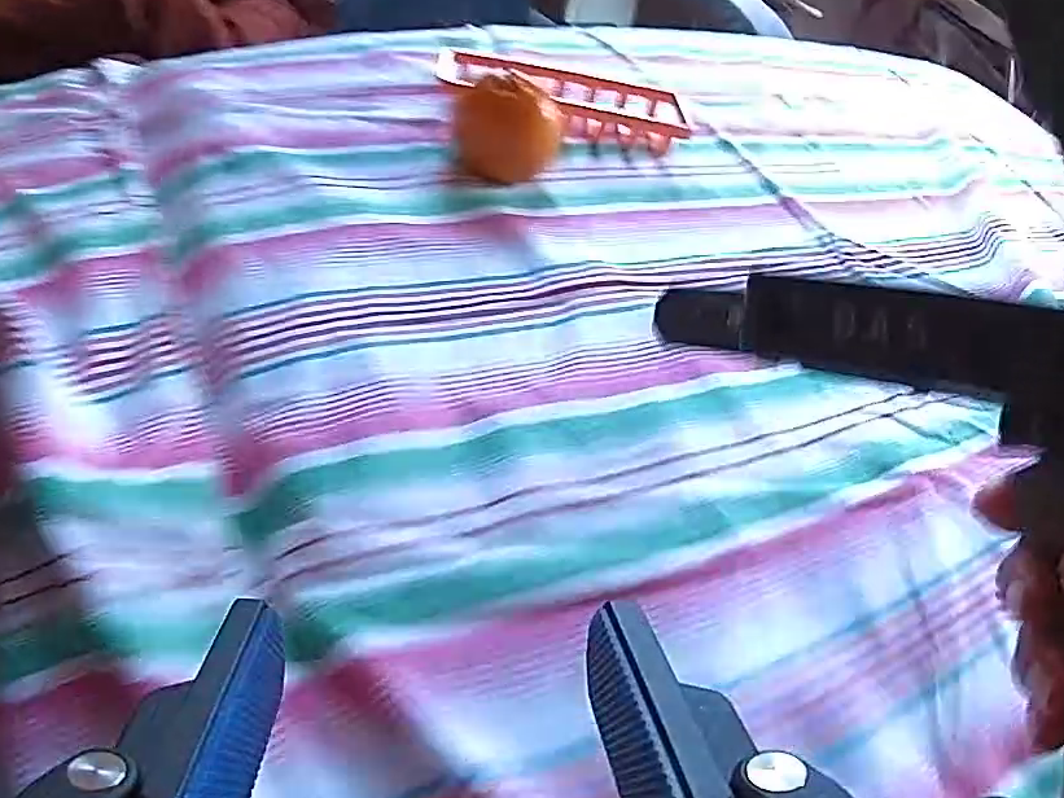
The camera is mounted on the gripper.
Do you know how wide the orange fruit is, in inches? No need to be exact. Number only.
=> 2
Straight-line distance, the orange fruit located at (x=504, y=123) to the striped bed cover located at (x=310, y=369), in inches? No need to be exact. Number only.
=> 6
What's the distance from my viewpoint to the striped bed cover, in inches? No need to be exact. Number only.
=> 10
